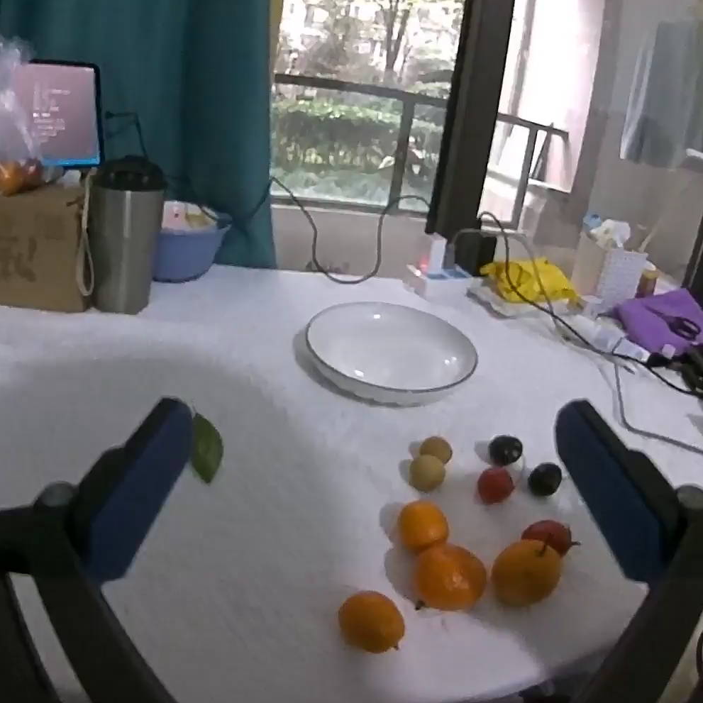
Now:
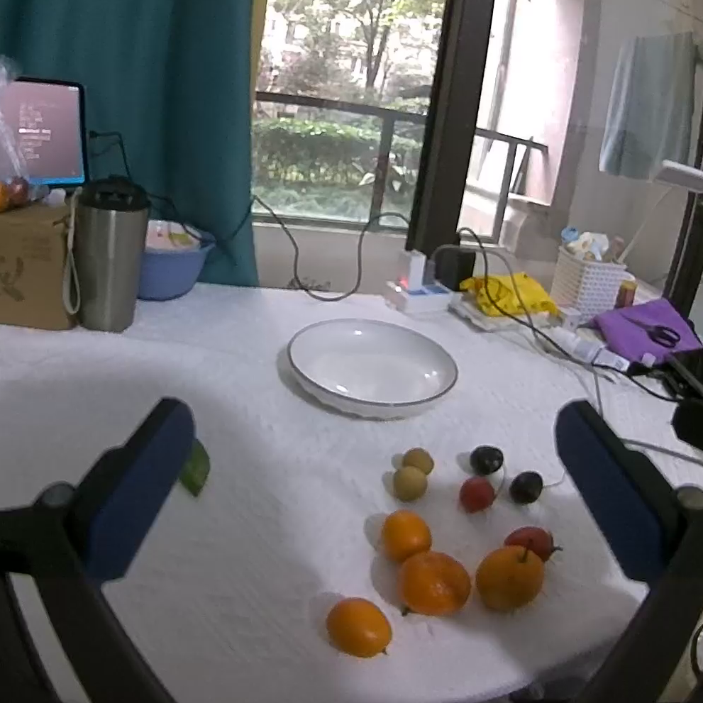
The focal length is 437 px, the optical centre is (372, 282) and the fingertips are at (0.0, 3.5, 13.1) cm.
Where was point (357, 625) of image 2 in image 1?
[369, 619]
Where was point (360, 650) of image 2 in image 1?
[370, 645]
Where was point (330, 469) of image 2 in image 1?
[346, 455]
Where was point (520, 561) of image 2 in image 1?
[537, 555]
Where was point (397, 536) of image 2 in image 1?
[413, 527]
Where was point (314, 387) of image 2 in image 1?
[331, 371]
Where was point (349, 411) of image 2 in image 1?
[366, 396]
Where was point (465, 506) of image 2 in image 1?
[483, 497]
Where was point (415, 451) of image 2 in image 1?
[433, 439]
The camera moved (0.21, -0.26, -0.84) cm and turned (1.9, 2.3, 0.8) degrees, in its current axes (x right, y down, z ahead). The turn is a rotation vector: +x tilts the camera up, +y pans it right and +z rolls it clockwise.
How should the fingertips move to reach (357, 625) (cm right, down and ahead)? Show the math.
Same point in image 1: (369, 619)
Lens distortion: too large to triangulate
Depth by eye ≈ 16.9 cm
Right of the camera ≈ -0.7 cm
Down from the camera ≈ 17.2 cm
Offset = (right, down, depth) - fingertips = (-0.7, 17.2, 16.9) - (0.0, 3.5, 13.1) = (-0.7, 13.7, 3.8) cm
Between the fingers? no
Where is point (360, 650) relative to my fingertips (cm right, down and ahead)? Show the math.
Same point in image 1: (370, 645)
Lens distortion: too large to triangulate
Depth by eye ≈ 16.3 cm
Right of the camera ≈ -0.6 cm
Down from the camera ≈ 18.7 cm
Offset = (right, down, depth) - fingertips = (-0.6, 18.7, 16.3) - (0.0, 3.5, 13.1) = (-0.6, 15.2, 3.2) cm
Between the fingers? no
